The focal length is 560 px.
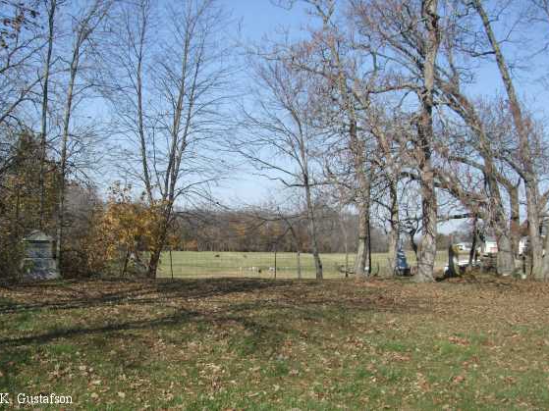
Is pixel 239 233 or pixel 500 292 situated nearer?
pixel 500 292

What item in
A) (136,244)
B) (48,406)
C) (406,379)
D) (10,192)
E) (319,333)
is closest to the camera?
(48,406)

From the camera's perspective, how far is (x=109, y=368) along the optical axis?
673 cm

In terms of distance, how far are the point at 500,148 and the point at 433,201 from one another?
3.87m

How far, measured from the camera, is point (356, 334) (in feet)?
30.5

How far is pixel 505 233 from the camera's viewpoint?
17641 millimetres

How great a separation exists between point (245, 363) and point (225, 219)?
1483 cm

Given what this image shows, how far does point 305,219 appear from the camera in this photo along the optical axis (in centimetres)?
2424

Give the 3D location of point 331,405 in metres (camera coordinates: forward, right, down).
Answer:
(6.23, 0.63, 2.24)

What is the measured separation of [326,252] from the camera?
45.0 meters

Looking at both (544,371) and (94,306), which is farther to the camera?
(94,306)

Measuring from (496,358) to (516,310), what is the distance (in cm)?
429

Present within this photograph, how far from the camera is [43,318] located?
333 inches

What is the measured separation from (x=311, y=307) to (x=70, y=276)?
8.61 meters

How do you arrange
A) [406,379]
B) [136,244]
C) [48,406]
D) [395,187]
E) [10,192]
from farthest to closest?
[136,244], [395,187], [10,192], [406,379], [48,406]

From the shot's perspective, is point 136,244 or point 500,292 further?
point 136,244

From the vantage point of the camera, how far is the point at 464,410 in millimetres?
6287

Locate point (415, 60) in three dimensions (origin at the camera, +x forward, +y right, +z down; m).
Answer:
(17.02, 4.29, -4.41)

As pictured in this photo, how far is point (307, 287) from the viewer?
14140mm

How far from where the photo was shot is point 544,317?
11565 millimetres

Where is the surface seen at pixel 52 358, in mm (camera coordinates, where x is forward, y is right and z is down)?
(6802, -2744, 1895)

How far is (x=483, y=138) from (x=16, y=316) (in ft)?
44.9

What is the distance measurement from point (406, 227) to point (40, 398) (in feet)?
46.0
